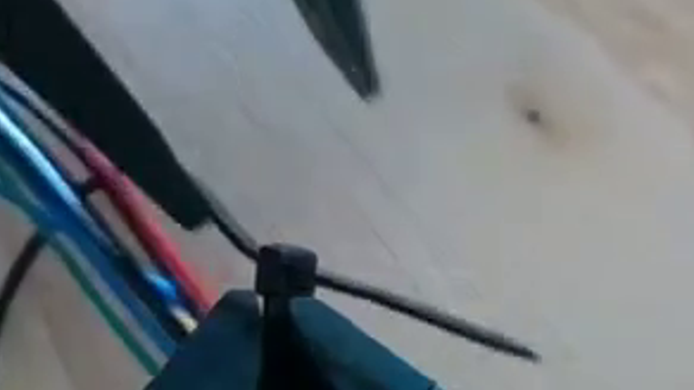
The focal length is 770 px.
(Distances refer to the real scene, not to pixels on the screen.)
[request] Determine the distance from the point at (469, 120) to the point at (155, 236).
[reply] 2.8 inches
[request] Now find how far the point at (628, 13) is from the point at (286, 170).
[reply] 3.2 inches
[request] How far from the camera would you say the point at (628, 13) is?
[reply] 7.1 inches
